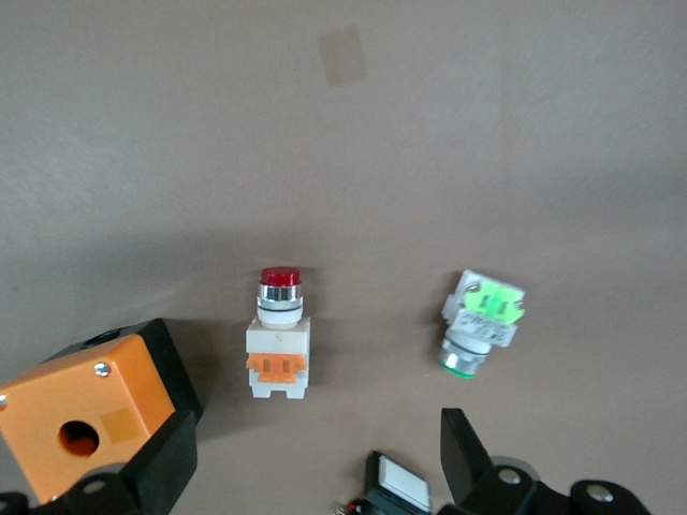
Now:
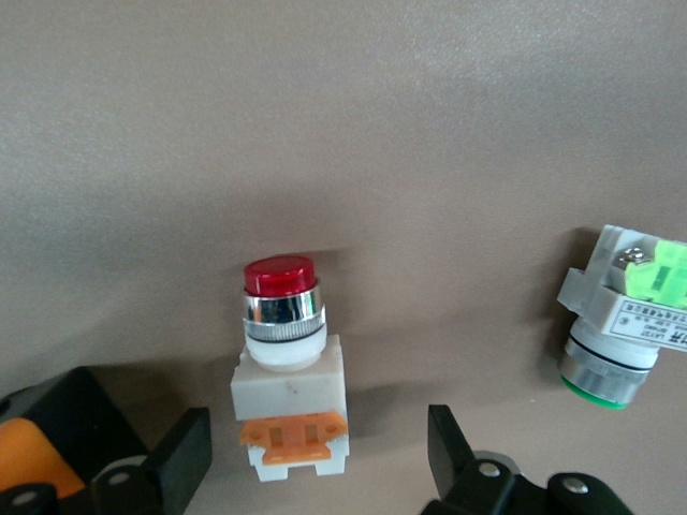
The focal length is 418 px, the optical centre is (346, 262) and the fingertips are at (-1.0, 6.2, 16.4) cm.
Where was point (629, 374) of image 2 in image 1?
[474, 357]
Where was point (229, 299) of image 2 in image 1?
[250, 289]
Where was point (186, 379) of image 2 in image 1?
[219, 333]
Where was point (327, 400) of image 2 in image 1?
[297, 347]
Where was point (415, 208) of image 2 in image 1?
[361, 249]
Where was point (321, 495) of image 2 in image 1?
[287, 419]
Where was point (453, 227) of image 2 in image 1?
[382, 263]
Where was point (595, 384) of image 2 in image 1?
[457, 364]
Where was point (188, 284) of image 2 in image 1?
[228, 277]
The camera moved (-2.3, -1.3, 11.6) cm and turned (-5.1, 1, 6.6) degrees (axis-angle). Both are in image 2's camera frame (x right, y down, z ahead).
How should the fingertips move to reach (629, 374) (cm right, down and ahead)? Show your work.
Same point in image 1: (474, 357)
Lens distortion: small
Without the rotation = (474, 357) rotated by (5.1, -1, -6.6) degrees = (472, 304)
Parallax in x = 472 - 629 = -157 px
Pixels from centre = 472 - 346 = 126 px
Depth = (focal length × move right - pixels from centre × move ahead) / parallax = (418 × (-2.3) - 126 × 11.6) / (-157) = (-961.4 - 1461.6) / (-157) = -2423 / (-157) = 15.4 cm
Right of the camera ≈ 10.6 cm
Down from the camera ≈ 4.2 cm
Offset = (right, down, depth) - fingertips = (10.6, 4.2, 15.4) - (-1.0, 6.2, 16.4) = (11.6, -2.0, -1.0) cm
Is that point where the fingertips would close? no
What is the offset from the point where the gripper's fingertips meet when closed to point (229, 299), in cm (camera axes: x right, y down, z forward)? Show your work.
Same point in image 1: (250, 289)
Lens distortion: small
Without the rotation = (250, 289) rotated by (5.1, -1, -6.6) degrees = (244, 263)
Parallax in y = 263 - 299 = -36 px
Pixels from centre = 263 - 262 = 1 px
Depth = (focal length × move down - pixels from centre × move ahead) / parallax = (418 × (-1.3) - 1 × 11.6) / (-36) = (-543.4 - 11.6) / (-36) = -555 / (-36) = 15.4 cm
Right of the camera = (x - centre x) × depth / focal length = (229 - 346) × 15.4 / 418 = -4.3 cm
Down from the camera = (y - centre y) × depth / focal length = (299 - 262) × 15.4 / 418 = 1.4 cm
Offset = (right, down, depth) - fingertips = (-4.3, 1.4, 15.4) - (-1.0, 6.2, 16.4) = (-3.3, -4.8, -1.0) cm
Is that point where the fingertips would close? no
